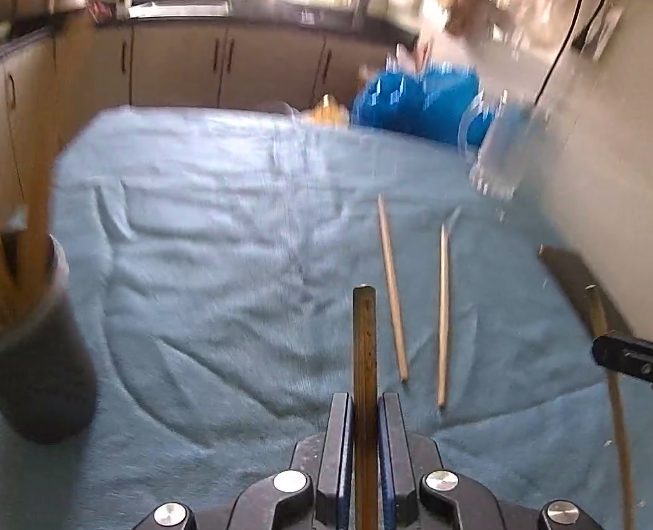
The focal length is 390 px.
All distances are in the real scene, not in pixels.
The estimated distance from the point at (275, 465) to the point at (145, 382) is 0.10 metres.
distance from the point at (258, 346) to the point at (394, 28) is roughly 1.68 metres
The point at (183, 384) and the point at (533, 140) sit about 0.56 metres from each other.
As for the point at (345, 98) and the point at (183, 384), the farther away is the point at (345, 98).
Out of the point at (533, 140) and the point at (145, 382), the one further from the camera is the point at (533, 140).
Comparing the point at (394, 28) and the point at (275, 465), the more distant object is the point at (394, 28).
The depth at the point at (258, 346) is 0.26 metres.
